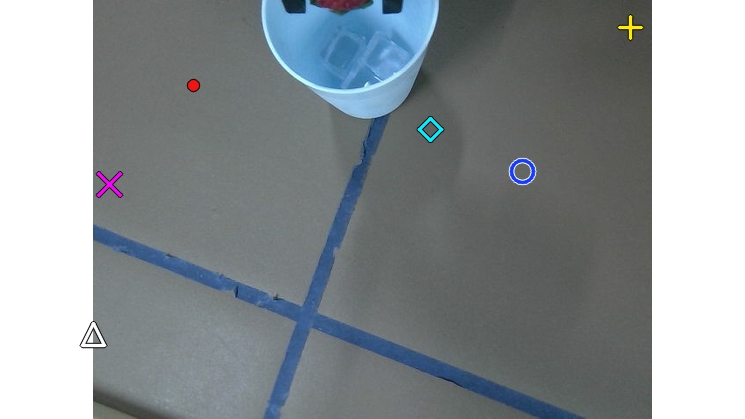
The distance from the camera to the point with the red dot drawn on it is 26.6 centimeters.
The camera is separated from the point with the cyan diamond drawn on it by 25.1 centimeters.
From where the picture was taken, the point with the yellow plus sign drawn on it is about 24.2 centimeters away.
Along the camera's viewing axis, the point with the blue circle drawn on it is 24.5 centimeters out.
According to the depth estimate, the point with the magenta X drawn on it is 26.8 centimeters from the camera.
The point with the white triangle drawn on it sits 26.4 centimeters from the camera.
